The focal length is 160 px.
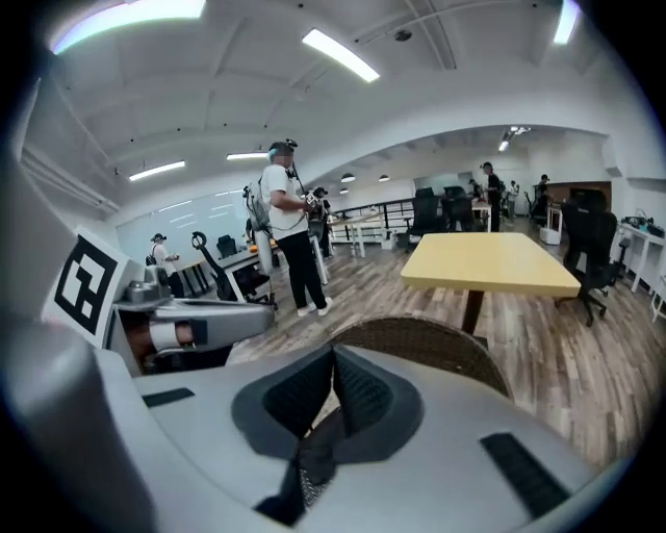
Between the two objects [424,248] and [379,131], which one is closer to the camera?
[424,248]

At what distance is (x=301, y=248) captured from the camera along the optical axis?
1351 mm

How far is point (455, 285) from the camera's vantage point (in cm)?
41.2

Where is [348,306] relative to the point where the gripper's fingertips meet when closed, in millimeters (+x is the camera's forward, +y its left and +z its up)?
(1564, -140, -375)

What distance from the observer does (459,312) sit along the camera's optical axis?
1.161 m

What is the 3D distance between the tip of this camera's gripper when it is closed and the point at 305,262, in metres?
1.337

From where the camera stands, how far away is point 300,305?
1657mm

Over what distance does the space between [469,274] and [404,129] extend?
11.178 ft

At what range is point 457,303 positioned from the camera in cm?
127.0

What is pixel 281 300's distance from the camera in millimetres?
2070

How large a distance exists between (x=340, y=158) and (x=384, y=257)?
2.725 m

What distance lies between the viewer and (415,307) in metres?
1.400

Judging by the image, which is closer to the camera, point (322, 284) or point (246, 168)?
point (322, 284)

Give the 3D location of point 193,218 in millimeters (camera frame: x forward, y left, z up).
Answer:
(3068, 3628, 1251)

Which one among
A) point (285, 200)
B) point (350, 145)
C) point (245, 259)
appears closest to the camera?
point (285, 200)

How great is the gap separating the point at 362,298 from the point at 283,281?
1533 millimetres

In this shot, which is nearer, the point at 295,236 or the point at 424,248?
the point at 424,248

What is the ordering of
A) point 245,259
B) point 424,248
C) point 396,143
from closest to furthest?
point 424,248 → point 245,259 → point 396,143

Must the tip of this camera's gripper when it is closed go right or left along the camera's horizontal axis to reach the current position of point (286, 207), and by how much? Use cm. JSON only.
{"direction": "left", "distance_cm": 35.7}

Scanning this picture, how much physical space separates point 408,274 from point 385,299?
1.213m

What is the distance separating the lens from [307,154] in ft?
13.254

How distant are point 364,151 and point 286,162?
2.754 metres

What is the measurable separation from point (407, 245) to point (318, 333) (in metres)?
2.621

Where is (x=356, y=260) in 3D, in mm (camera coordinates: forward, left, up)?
(2959, -391, 124)

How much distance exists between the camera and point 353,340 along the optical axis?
0.437 meters

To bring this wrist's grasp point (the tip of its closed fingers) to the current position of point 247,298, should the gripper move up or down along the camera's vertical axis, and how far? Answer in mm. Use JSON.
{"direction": "down", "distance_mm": 324}

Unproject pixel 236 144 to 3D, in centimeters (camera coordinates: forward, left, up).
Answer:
(309.7, 262.2, 325.9)
